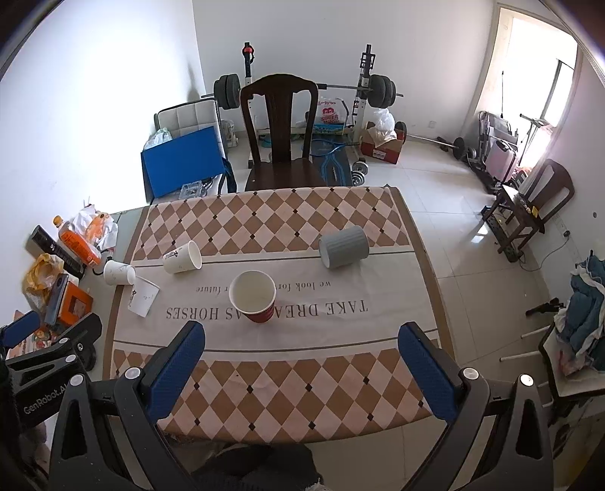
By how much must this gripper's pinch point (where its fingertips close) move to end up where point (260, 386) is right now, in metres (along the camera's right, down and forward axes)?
(-0.084, 0.230, 0.291)

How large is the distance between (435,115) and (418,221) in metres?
1.577

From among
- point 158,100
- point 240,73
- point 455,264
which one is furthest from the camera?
point 240,73

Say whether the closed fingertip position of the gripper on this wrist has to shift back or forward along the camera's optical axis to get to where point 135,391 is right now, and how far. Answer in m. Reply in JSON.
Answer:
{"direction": "back", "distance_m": 0.073}

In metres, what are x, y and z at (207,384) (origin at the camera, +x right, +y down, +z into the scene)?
(-0.200, 0.272, 0.415)

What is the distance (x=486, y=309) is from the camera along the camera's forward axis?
3.986 feet

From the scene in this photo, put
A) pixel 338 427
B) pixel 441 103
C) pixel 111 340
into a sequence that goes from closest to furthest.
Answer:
1. pixel 338 427
2. pixel 111 340
3. pixel 441 103

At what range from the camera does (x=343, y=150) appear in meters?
1.810

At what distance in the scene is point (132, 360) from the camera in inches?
16.73

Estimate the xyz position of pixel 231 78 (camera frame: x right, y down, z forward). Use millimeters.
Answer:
(-550, -1424, 1396)

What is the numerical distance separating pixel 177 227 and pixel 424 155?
256.4 centimetres

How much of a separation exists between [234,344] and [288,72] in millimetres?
2220

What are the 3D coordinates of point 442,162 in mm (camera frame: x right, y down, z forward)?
(1605, -1062, 2128)

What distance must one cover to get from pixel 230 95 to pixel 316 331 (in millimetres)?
1813

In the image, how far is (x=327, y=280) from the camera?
55.5 centimetres

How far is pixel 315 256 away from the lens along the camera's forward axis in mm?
590

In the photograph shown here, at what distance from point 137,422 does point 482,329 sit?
5.666 feet

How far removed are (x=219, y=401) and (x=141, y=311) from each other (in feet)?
0.926

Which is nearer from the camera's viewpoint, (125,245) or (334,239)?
(334,239)

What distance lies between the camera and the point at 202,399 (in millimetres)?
396

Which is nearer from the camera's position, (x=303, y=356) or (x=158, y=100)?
(x=303, y=356)

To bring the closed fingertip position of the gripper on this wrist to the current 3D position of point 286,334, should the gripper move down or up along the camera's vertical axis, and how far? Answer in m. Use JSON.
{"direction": "down", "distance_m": 0.132}

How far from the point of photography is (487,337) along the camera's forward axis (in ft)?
3.641

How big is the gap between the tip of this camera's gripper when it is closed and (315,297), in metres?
0.407

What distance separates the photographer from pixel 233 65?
1.562 metres

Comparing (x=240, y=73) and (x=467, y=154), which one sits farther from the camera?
(x=467, y=154)

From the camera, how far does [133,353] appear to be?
43.3 cm
